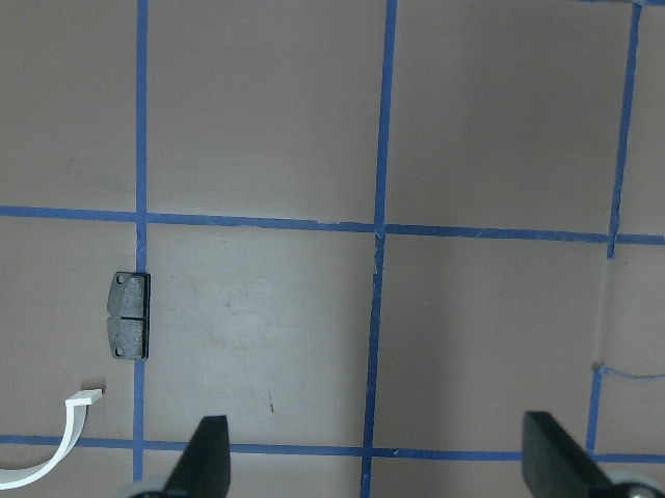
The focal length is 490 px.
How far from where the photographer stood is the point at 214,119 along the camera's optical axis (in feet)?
1.555

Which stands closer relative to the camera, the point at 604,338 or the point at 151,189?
the point at 151,189

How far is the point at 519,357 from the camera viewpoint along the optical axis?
1.724ft

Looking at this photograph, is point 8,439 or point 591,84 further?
point 8,439

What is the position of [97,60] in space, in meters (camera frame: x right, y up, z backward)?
(-0.232, 0.180, -0.462)

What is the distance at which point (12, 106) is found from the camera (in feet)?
1.528

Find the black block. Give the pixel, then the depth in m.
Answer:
[130,315], 0.493 m

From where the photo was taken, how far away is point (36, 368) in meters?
0.508

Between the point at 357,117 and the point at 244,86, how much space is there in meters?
0.113

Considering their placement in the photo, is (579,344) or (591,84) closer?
(591,84)

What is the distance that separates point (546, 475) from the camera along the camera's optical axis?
12.4cm

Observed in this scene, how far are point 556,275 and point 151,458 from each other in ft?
1.557

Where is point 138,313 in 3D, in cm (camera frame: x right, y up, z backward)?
(-20.5, -6.6, -49.3)

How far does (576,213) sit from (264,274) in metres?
0.327

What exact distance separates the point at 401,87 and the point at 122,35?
270mm

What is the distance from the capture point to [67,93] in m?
0.466

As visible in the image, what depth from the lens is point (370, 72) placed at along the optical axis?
471 mm

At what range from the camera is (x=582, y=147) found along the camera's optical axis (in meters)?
0.489
